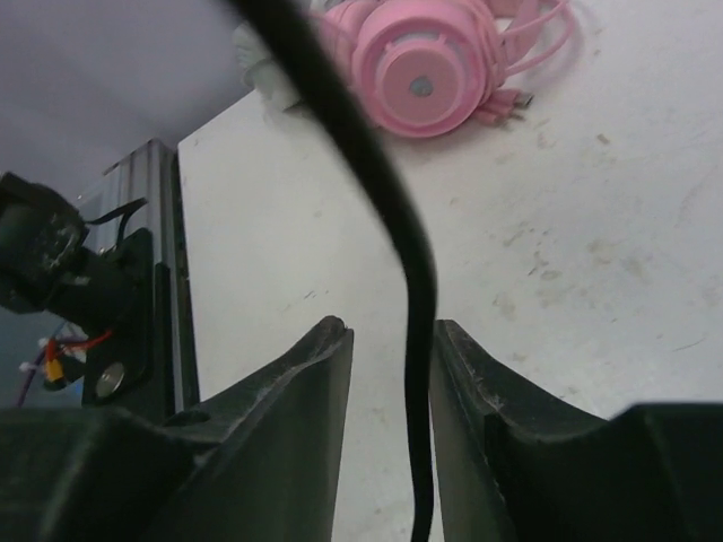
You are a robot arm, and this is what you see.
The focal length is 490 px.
Of the point at [397, 163] and the point at [568, 311], which sits deeper in the scene?
The point at [397, 163].
am i right that the point at [175, 350] is further from camera than the point at [617, 282]
Yes.
The point at [662, 286] is how far from the camera?
25.1 centimeters.
What's the z-distance of the point at [620, 134] from the camera?
31.9 centimeters.
What is the true 3D distance from the point at [617, 282] to the point at [541, 72]?
21.0 centimeters.
